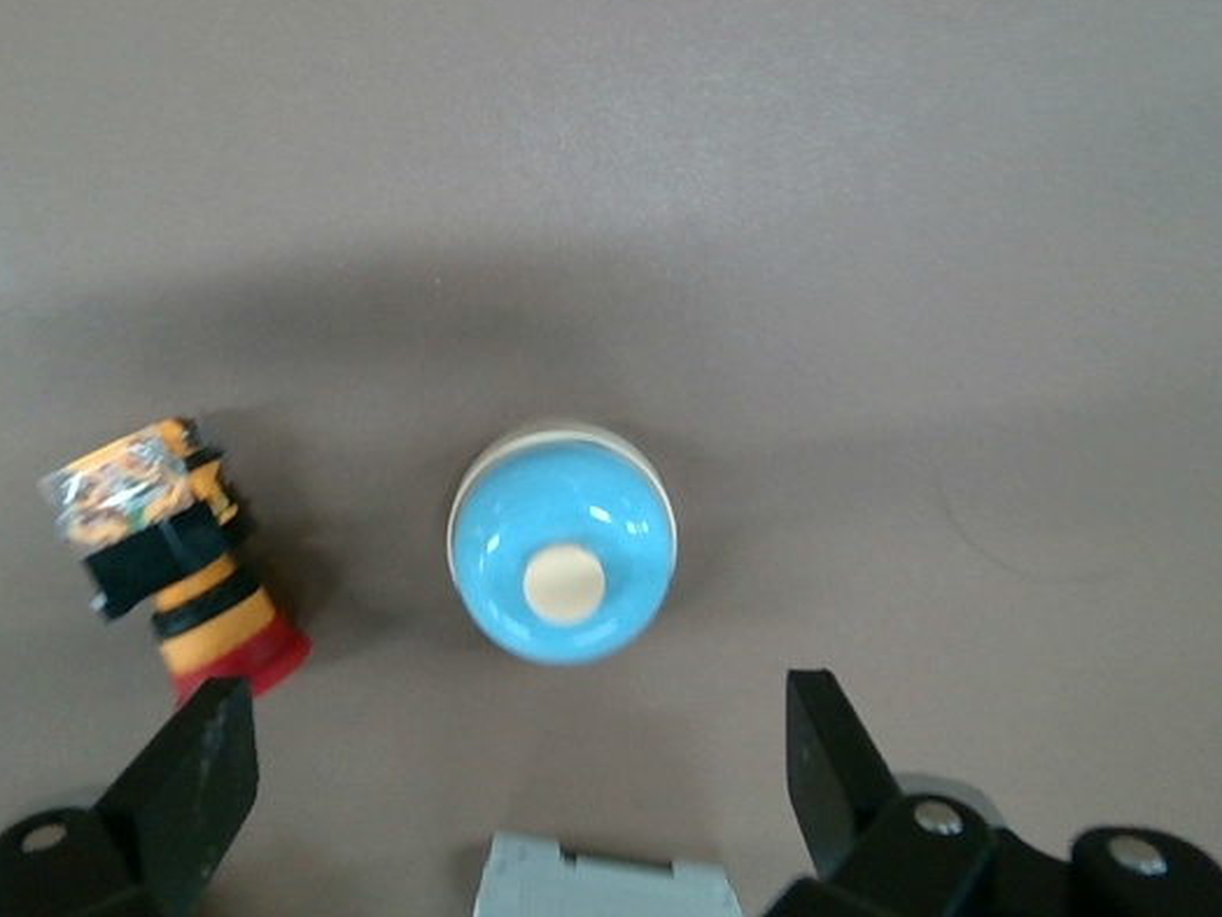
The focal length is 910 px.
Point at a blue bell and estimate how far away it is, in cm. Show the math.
Pixel: (563, 547)
Endpoints: (562, 425), (562, 663)
Size in the image = 663 - 425 = 238 px
True size ≈ 6.2 cm
Depth = focal length · true size / size in the image = 910 · 6.2 / 238 = 23.7 cm
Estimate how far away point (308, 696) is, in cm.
26.5
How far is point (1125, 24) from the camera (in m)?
0.241
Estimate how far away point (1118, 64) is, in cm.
24.2
